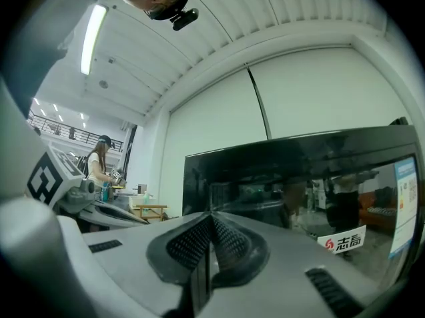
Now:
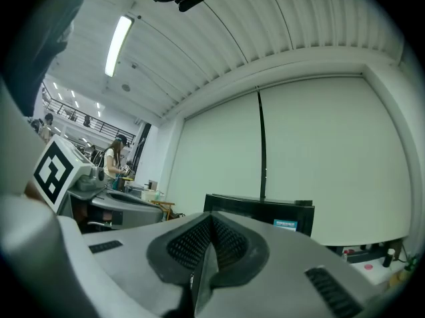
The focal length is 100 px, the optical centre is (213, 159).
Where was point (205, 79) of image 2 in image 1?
[188, 64]
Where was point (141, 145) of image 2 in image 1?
[129, 150]
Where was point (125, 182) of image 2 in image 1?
[116, 191]
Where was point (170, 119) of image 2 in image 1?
[154, 115]
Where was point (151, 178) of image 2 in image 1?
[140, 182]
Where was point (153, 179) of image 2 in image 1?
[142, 182]
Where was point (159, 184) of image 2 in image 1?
[149, 186]
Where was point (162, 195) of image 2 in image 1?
[152, 197]
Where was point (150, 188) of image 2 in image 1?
[139, 192]
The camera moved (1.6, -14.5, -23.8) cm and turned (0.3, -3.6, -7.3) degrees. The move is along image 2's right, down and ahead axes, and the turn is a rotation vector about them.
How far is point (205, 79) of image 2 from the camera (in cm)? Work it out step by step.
In image 1: (188, 64)
Lens distortion: too large to triangulate
Estimated depth ≈ 157.3 cm
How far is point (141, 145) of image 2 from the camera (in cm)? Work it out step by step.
In image 1: (129, 150)
Lens distortion: too large to triangulate
Estimated depth ≈ 454.6 cm
